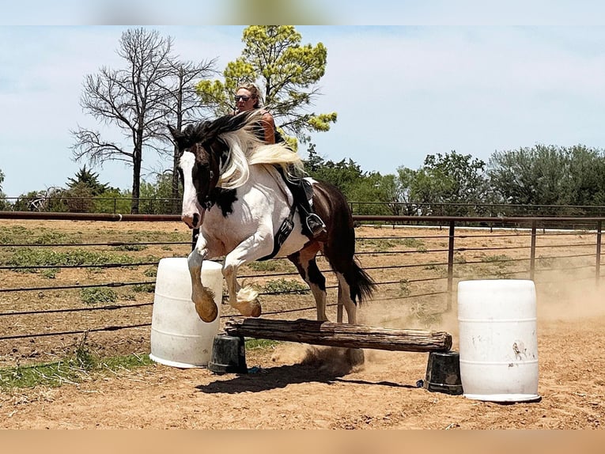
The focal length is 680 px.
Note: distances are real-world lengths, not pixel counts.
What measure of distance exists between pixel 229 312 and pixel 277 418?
4512 mm

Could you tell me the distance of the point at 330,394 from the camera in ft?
16.2

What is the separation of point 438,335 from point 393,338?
0.33 m

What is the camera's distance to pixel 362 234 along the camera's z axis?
2309cm

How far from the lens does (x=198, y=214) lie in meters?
4.76

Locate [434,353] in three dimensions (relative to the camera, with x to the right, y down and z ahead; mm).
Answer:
(959, 922, 4968)

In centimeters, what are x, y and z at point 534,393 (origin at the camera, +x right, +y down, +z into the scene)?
(158, 113, 465)

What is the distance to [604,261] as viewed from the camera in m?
16.7

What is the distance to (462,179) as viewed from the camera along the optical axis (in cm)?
4690

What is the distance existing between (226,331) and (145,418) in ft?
5.43

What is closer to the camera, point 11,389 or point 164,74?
point 11,389

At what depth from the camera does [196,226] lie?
4.78 metres

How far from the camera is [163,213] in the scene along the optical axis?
2521 centimetres

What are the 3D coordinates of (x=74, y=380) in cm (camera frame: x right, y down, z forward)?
(-171, 116, 514)

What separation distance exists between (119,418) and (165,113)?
75.2 feet

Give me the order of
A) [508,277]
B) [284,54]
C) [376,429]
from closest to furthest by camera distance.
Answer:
[376,429] → [508,277] → [284,54]

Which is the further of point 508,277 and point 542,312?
point 508,277

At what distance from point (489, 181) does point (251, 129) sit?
3928cm

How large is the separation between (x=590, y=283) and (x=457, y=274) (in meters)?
3.21

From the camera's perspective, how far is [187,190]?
476 cm

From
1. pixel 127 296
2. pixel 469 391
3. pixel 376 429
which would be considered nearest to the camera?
pixel 376 429

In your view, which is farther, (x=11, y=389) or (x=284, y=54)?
(x=284, y=54)

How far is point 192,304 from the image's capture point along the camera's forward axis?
227 inches
